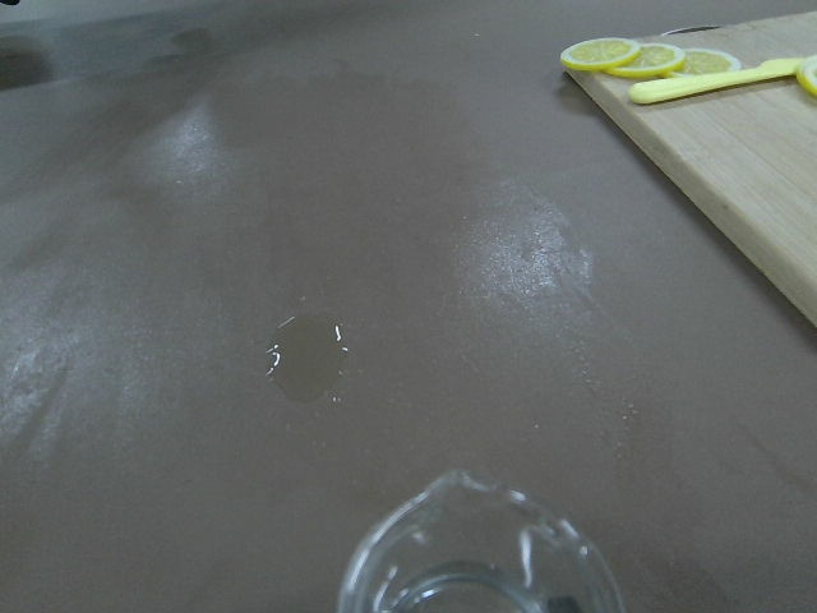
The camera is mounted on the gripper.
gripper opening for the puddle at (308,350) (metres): 0.03
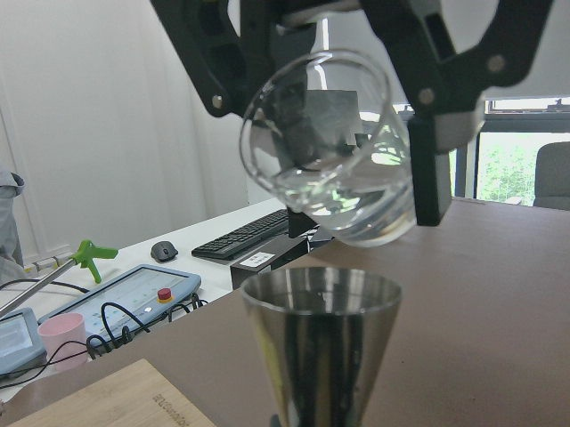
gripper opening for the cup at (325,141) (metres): 0.08
